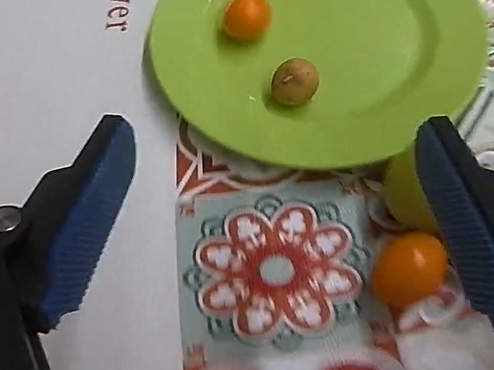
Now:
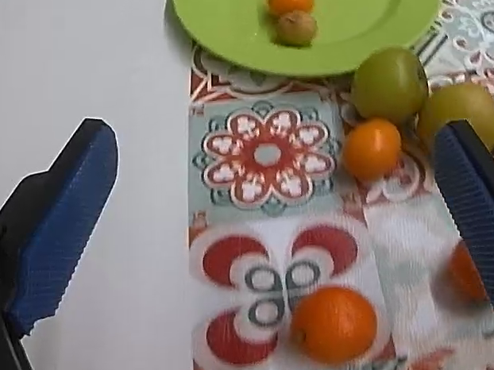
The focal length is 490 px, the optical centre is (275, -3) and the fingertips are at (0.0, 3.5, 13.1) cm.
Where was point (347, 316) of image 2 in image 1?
out of view
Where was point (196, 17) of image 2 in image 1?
[181, 77]
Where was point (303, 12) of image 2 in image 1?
[316, 64]
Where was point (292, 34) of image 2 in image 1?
[303, 98]
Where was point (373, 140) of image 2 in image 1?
[412, 258]
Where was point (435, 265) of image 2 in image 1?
out of view
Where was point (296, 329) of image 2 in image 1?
out of view
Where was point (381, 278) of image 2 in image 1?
out of view
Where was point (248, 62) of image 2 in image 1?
[247, 146]
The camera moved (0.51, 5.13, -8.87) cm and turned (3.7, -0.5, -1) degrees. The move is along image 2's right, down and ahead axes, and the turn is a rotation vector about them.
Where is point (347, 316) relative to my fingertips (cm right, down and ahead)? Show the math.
Same point in image 1: out of view, so can't triangulate
Depth by eye ≈ 18.1 cm
Right of the camera ≈ 3.2 cm
Down from the camera ≈ 14.1 cm
From the fingertips = (right, down, depth) − fingertips = (3.2, 14.1, 18.1) − (0.0, 3.5, 13.1) = (3.2, 10.6, 5.0) cm
Between the fingers? no
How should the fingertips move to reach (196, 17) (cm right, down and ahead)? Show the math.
Same point in image 1: (181, 77)
Lens distortion: small
Without the rotation = (181, 77) rotated by (-3.7, 0.5, 1) degrees = (183, 108)
Parallax in y = 108 − 17 = 91 px
Pixels from centre = 108 − (-3) = 111 px
Depth = (focal length × move down − pixels from centre × move ahead) / parallax = (490 × 5.13 − 111 × (-8.87)) / 91 = (2513.7 − (-984.57)) / 91 = 3498.27 / 91 = 38.4 cm
Right of the camera = (x − centre x) × depth / focal length = (196 − 275) × 38.4 / 490 = -6.2 cm
Down from the camera = (y − centre y) × depth / focal length = (17 − (-3)) × 38.4 / 490 = 1.6 cm
From the fingertips = (right, down, depth) − fingertips = (-6.2, 1.6, 38.4) − (0.0, 3.5, 13.1) = (-6.2, -1.9, 25.3) cm
Between the fingers? no
